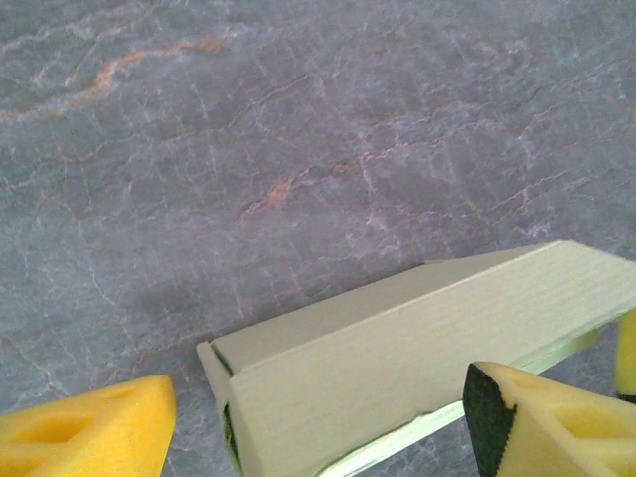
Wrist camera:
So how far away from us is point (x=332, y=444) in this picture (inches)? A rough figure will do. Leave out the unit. 4
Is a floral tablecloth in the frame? No
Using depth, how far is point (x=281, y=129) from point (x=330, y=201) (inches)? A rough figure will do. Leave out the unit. 2
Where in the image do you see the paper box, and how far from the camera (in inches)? (x=397, y=348), 5 in
